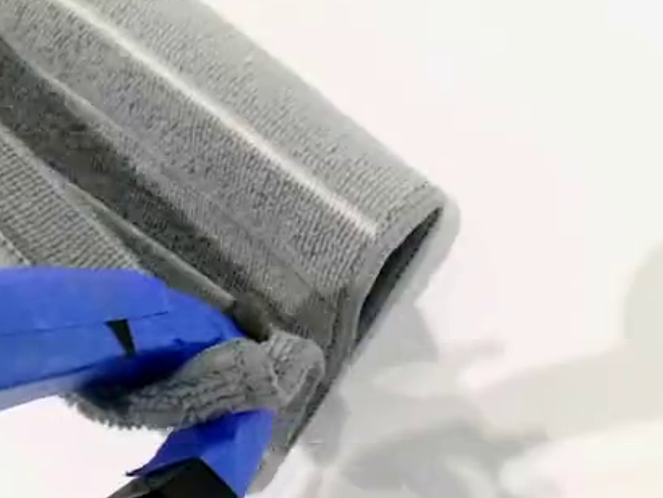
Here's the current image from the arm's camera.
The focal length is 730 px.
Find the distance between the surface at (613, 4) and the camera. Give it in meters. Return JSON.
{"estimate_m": 0.151}
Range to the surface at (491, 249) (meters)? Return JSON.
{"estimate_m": 0.174}
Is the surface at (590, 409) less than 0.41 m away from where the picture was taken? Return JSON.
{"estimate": true}
